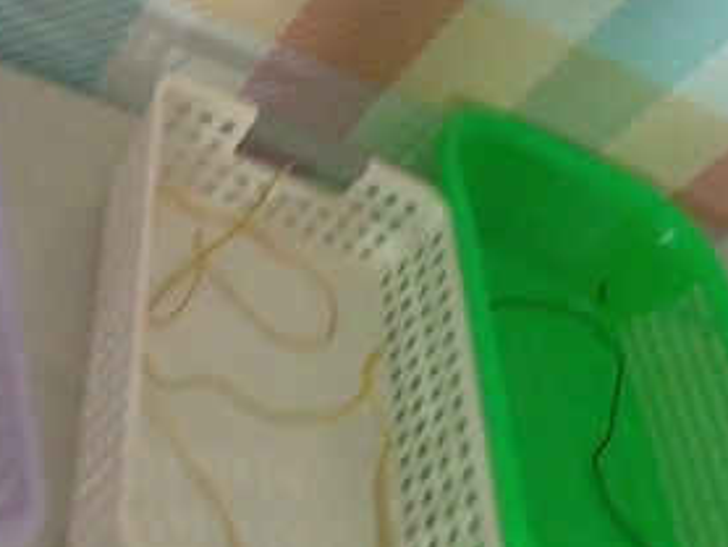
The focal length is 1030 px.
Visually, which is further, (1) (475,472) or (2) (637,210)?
(2) (637,210)

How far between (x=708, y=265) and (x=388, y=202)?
0.274 metres

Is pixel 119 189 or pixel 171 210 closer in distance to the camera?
pixel 119 189

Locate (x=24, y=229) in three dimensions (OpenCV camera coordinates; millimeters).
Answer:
(-188, -26, 554)

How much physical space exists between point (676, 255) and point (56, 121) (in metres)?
0.464

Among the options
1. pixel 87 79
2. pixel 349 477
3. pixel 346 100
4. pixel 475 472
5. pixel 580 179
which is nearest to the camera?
pixel 475 472

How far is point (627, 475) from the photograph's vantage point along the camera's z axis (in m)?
0.754

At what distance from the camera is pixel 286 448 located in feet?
1.899

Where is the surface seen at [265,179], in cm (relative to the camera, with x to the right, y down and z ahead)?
(-6.1, -5.8, 63.5)

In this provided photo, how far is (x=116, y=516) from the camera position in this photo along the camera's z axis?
403 millimetres

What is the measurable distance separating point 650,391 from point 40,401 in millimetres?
469

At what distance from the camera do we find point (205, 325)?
59.2 cm

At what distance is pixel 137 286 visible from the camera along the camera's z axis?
18.60 inches

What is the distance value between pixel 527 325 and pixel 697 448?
14.1 cm

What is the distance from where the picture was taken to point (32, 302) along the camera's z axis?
0.530m

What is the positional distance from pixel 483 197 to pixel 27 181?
1.098 ft

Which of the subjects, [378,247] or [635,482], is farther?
[635,482]

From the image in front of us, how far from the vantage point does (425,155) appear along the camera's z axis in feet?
2.280

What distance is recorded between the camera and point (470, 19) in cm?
67.4

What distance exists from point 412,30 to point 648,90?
0.180 meters

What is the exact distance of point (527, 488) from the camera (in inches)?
26.96

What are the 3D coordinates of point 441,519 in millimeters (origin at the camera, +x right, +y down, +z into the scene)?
(40, 132, 559)

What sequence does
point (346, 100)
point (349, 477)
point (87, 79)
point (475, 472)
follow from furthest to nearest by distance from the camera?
1. point (346, 100)
2. point (87, 79)
3. point (349, 477)
4. point (475, 472)
